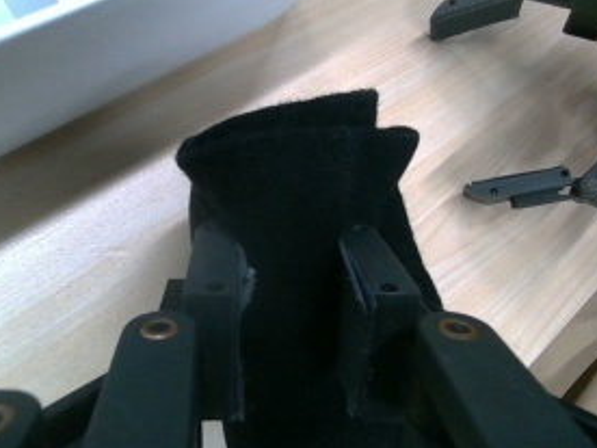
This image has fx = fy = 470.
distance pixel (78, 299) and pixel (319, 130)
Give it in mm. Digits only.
111
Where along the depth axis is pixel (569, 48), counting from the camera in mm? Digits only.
294
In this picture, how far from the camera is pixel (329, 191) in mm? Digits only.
92
